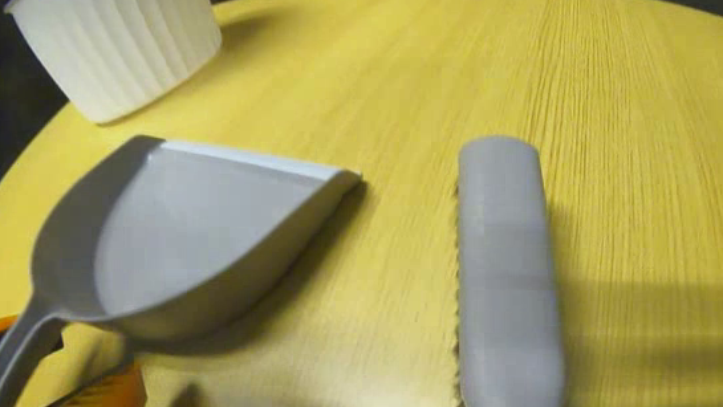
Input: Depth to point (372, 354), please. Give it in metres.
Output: 0.16 m
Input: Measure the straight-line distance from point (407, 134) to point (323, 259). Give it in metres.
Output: 0.09 m
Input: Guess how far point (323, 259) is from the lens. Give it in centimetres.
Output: 19 cm
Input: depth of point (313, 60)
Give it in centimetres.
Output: 32 cm
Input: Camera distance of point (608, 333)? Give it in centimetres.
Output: 14 cm
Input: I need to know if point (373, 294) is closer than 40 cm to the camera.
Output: Yes
